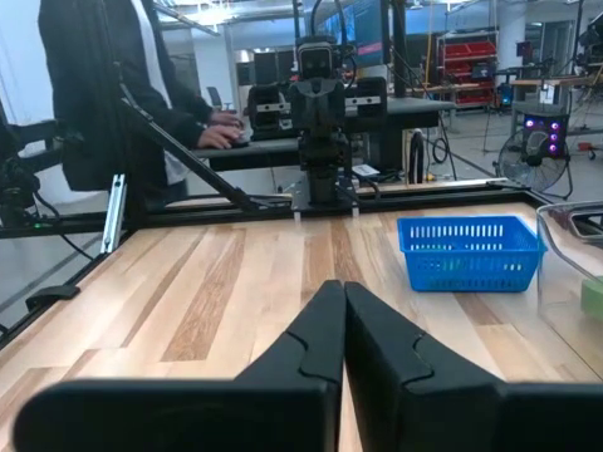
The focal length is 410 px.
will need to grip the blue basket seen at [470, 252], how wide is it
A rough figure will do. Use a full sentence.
The span of the blue basket seen at [470, 252] from edge to edge is 14 centimetres.
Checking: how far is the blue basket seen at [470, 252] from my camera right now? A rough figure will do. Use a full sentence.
Looking through the camera, the blue basket seen at [470, 252] is about 44 centimetres away.
